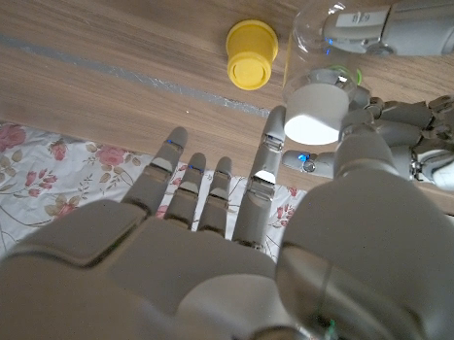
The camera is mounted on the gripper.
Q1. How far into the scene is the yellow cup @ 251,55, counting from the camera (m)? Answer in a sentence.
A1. The estimated depth of the yellow cup @ 251,55 from the camera is 0.201 m.

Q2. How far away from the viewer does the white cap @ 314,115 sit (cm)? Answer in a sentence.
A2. Along the camera's viewing axis, the white cap @ 314,115 is 12.8 cm out.

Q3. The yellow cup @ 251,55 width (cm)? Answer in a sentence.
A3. The yellow cup @ 251,55 is roughly 4.8 cm across.

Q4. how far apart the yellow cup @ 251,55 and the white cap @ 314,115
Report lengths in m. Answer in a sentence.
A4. The yellow cup @ 251,55 and the white cap @ 314,115 are 0.107 m apart.

